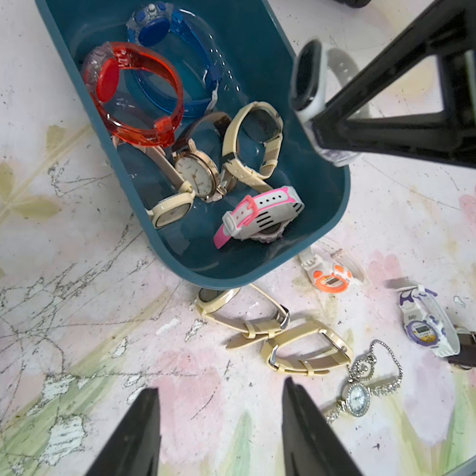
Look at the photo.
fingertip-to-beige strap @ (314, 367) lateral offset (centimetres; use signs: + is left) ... -7.5
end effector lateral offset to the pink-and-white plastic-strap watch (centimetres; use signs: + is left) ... -3.2
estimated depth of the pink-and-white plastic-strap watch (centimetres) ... 23.9
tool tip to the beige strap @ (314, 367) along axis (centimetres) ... 11.6
